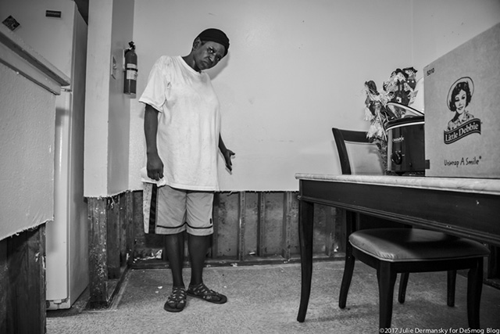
I'm trying to tell which is farther from the camera, the fire extinguisher seen at (130, 70) or the white t-shirt seen at (184, 123).
Answer: fire extinguisher
Please report the distance between the lens and the black head wrap seen at (215, 37). Answer in feet. Digits only.
Answer: 7.1
The fire extinguisher seen at (130, 70) — how long is it in feet? Digits only.
Answer: 1.2
Give the true size of the white t-shirt seen at (184, 123) along its longest axis. Answer in feet. Digits only.
Answer: 2.5
Camera distance of the black sandal seen at (206, 294) in feet? Digits only.
Answer: 7.1
